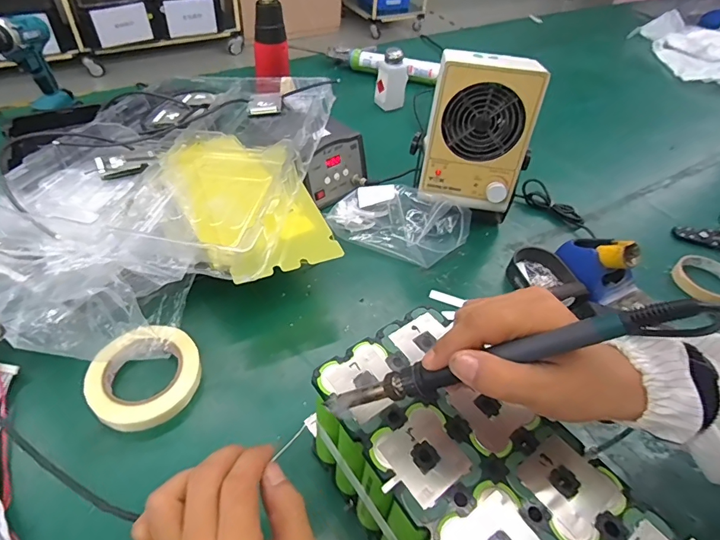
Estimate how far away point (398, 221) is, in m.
0.647
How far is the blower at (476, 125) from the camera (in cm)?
67.2
